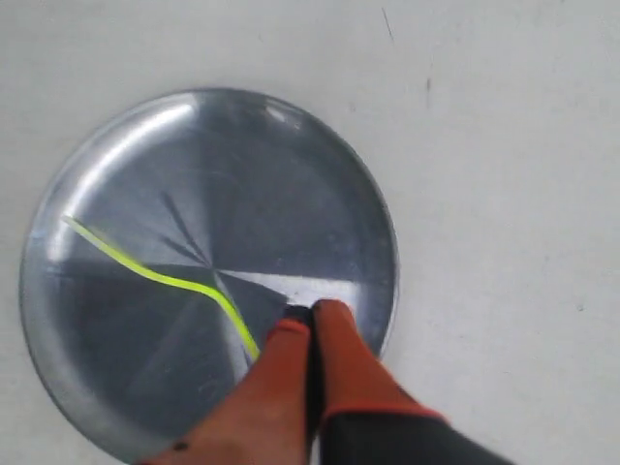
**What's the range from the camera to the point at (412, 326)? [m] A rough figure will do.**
0.32 meters

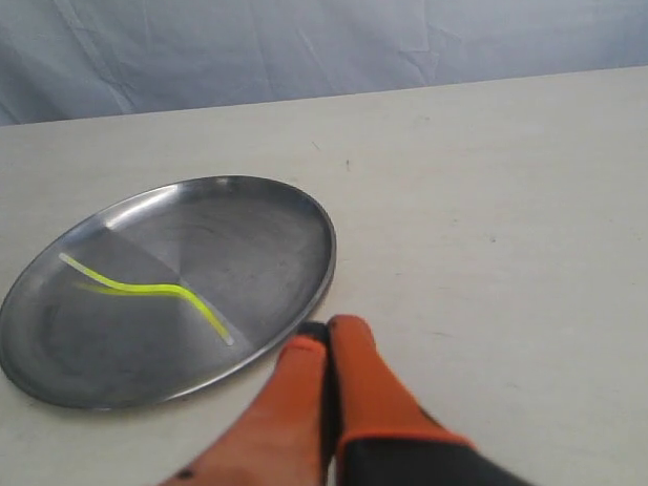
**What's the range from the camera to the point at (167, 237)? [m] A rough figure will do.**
0.47 meters

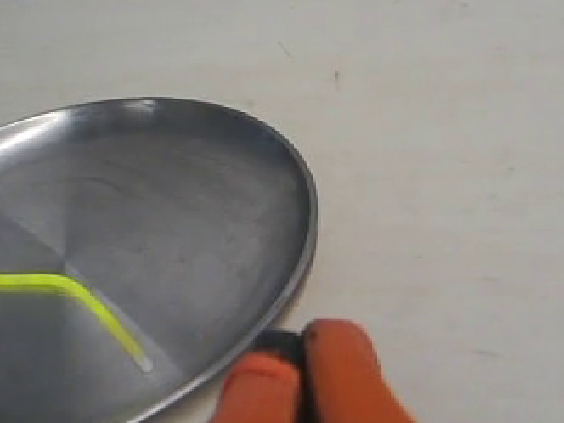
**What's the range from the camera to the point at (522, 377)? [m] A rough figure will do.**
0.33 meters

